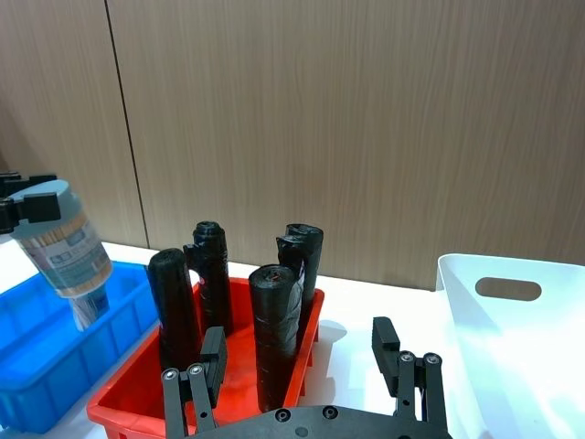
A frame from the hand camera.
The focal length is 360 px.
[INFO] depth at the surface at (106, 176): 0.734 meters.
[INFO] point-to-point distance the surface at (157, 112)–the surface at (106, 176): 0.192 meters.
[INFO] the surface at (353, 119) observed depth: 0.548 meters.
